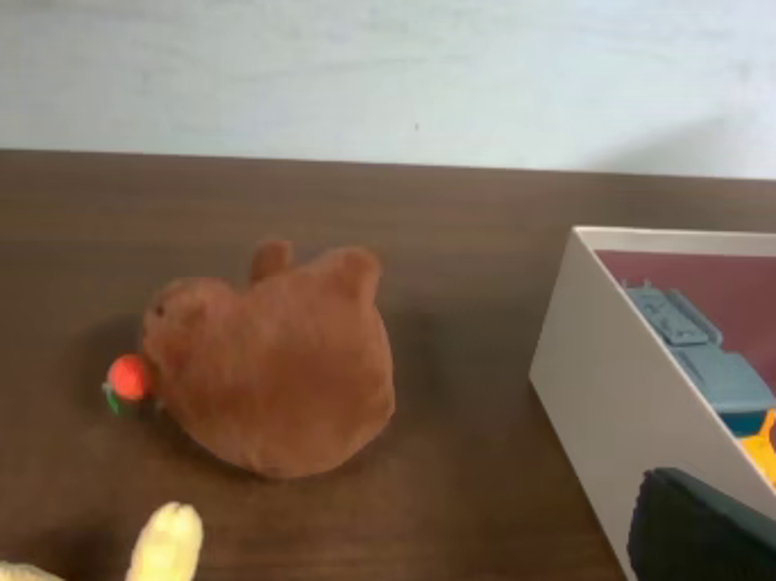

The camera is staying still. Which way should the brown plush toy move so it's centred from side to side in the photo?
Right.
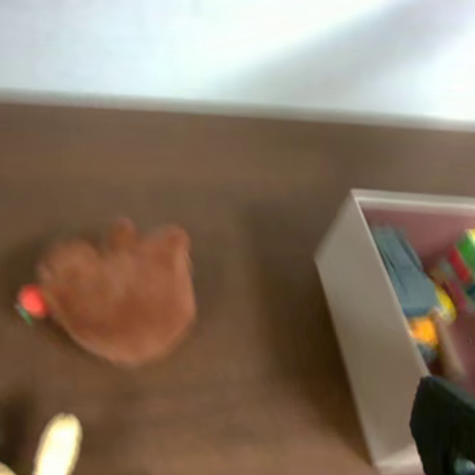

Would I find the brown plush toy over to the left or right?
Left.
